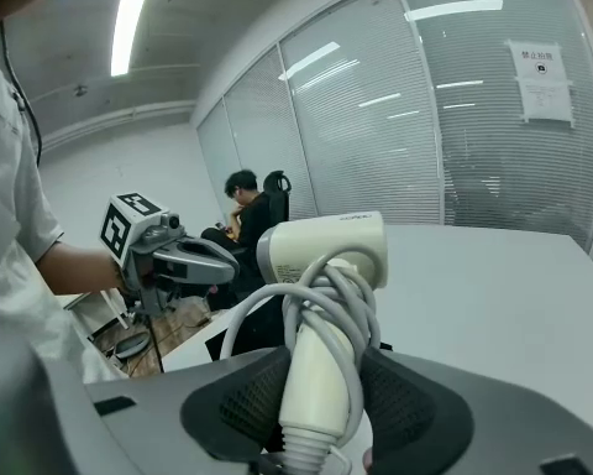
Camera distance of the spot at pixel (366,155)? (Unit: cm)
Looks like 114.7 cm.
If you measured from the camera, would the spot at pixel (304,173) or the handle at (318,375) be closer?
The handle at (318,375), by the look of it.
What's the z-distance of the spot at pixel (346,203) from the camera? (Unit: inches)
Looks like 54.4 in.
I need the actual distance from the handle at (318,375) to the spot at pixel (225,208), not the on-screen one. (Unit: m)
Around 2.859 m.
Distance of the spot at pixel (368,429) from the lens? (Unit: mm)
The depth is 141 mm.
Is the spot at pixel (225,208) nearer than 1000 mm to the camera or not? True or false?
false
